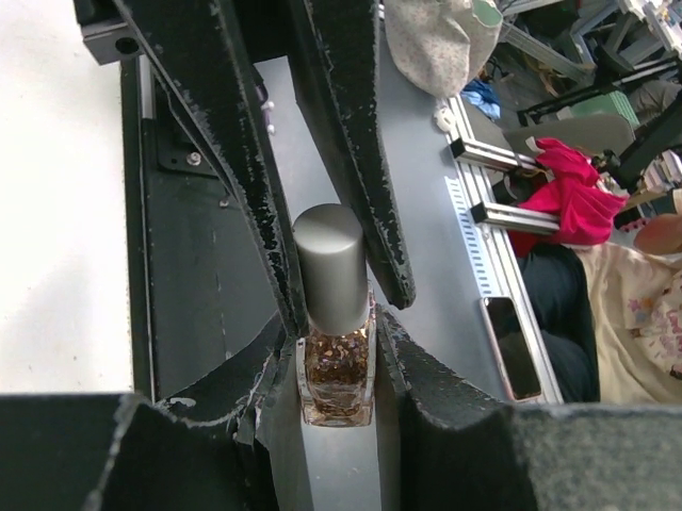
Q: Explaining to a person looking back at the camera: is the phone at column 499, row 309 on their right or left relative to the bottle at column 336, row 351?
A: left
Q: To widen the gap between the bottle at column 336, row 351 and the phone by moving only the bottle at column 336, row 351, should it be shoved right or left in the image?
A: left
Q: A laser rangefinder at the camera fires one pulse that strikes both the bottle at column 336, row 351 and the phone. Does the reflection off the bottle at column 336, row 351 come back later?
A: no
Q: Cropping in from just one edge, from which edge, top or bottom, would the phone survive longer than the cap at column 326, row 226?
A: top
Q: If the camera's far clipping plane were pulled steadily inward, which of the phone or the cap at column 326, row 226 would get clipped first?
A: the phone
